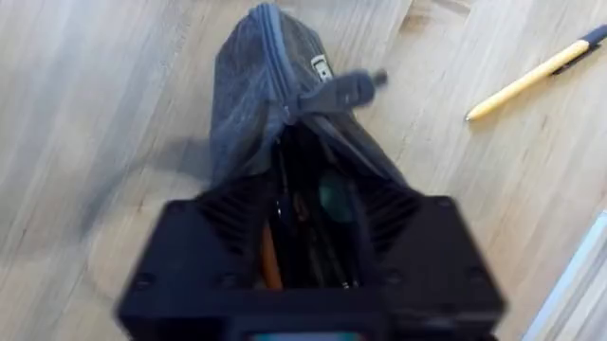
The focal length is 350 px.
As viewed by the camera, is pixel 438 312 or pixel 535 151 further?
pixel 535 151

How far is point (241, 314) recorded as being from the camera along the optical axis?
0.10 m

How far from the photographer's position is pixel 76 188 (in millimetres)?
245

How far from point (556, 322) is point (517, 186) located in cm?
12.4

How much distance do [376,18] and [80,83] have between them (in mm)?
218

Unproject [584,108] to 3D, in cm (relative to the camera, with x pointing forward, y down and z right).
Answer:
(29.7, -4.9, 23.7)

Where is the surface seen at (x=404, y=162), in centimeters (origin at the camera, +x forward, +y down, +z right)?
(27.7, -0.3, 7.7)

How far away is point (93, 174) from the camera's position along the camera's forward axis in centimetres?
24.6

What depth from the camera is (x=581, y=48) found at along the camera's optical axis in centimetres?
28.3

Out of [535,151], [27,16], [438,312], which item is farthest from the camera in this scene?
[535,151]

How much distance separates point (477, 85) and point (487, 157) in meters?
0.06

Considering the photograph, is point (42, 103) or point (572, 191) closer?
point (42, 103)

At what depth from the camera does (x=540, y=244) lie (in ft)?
0.99

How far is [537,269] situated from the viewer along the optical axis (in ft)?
0.99

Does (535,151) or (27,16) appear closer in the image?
(27,16)

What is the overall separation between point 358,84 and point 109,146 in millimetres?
182

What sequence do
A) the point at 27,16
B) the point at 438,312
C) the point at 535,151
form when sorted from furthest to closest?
the point at 535,151 > the point at 27,16 > the point at 438,312

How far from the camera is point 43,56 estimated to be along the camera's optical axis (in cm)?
23.6

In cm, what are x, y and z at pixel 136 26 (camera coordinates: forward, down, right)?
(24.3, -9.7, -12.0)

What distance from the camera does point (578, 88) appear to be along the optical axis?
294 millimetres

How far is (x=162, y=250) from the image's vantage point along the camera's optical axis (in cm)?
12.4

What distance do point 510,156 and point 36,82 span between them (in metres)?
0.36

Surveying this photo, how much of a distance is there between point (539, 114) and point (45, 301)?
40.9 cm
